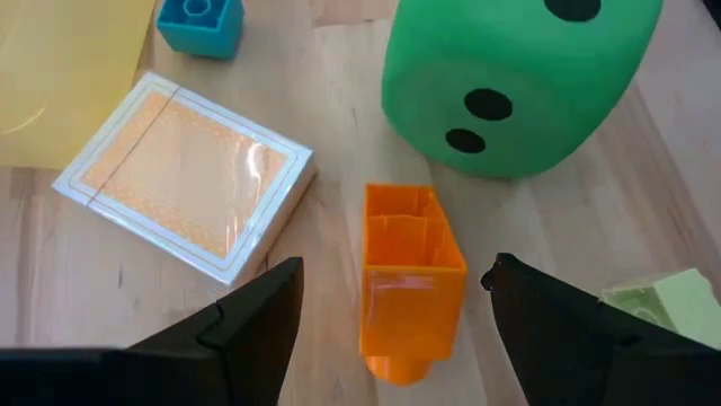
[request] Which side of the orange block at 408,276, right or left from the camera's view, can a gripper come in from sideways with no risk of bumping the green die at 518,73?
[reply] Left.
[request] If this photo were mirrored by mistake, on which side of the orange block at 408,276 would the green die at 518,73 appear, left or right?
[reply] Left.
